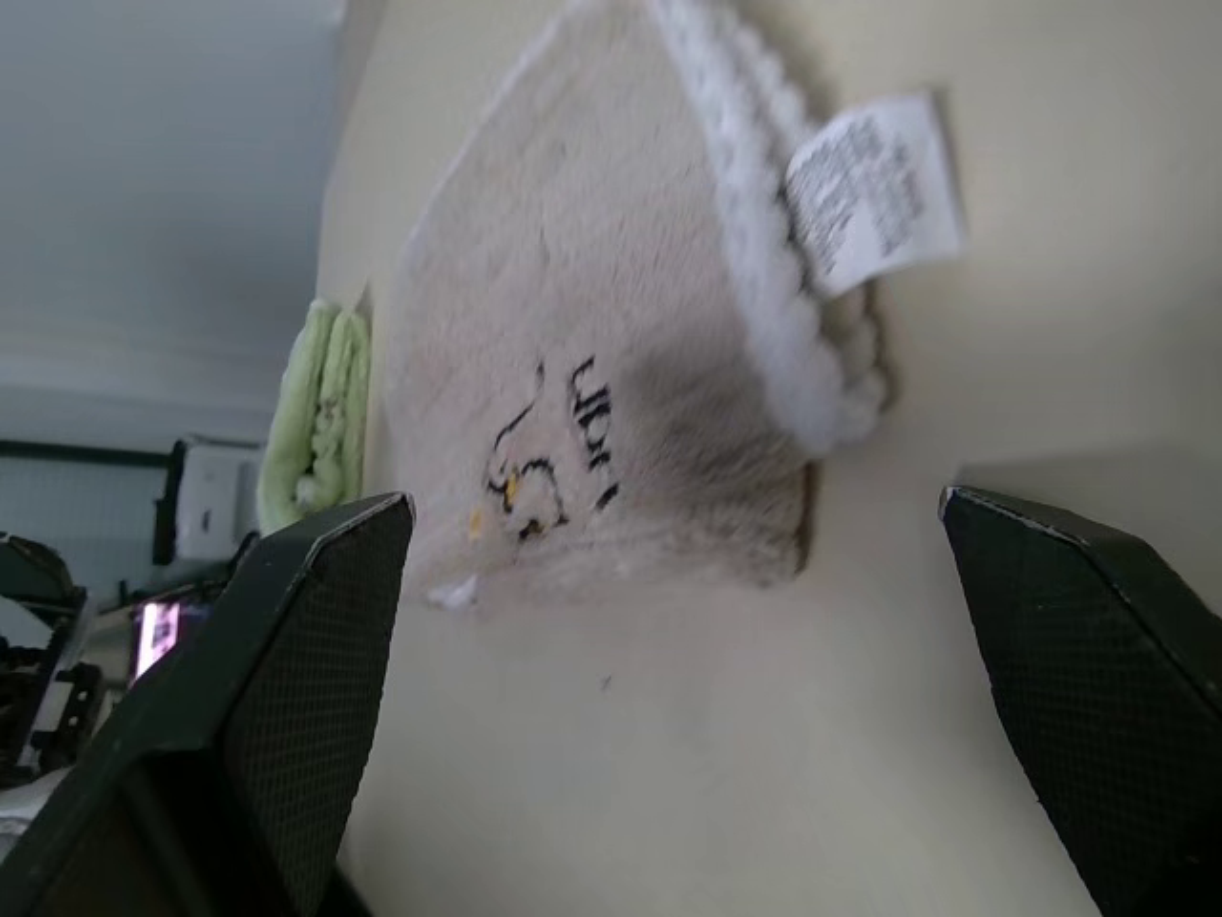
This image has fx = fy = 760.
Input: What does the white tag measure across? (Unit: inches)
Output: 0.9 in
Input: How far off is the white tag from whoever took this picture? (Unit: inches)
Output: 4.2 in
